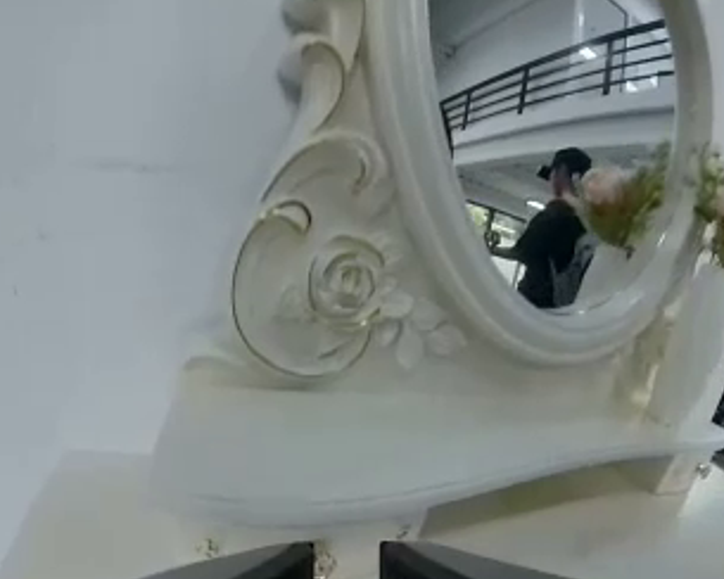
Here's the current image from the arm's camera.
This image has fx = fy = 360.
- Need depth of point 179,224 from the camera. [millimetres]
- 265 millimetres
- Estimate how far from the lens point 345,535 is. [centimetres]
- 18.4 centimetres
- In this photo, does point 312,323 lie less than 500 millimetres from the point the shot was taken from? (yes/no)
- yes
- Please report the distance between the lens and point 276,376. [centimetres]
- 27.4 centimetres
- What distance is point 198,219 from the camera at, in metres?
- 0.268 metres
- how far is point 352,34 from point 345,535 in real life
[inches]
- 13.3 inches
